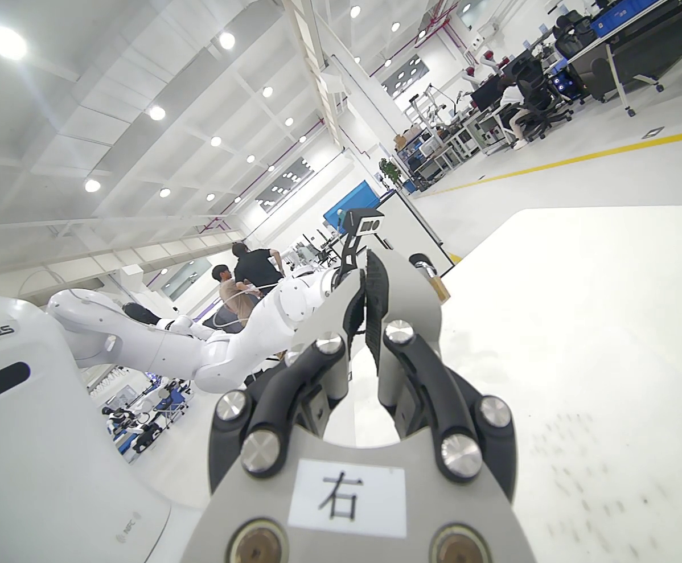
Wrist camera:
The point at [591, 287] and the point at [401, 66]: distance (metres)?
It's about 7.12 m.
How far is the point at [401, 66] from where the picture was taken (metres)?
Approximately 5.54 m.
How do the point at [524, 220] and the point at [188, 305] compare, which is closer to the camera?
Going with the point at [524, 220].
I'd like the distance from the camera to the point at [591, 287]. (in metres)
I'd say 0.34 m.
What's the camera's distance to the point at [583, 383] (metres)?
Maybe 0.26 m.
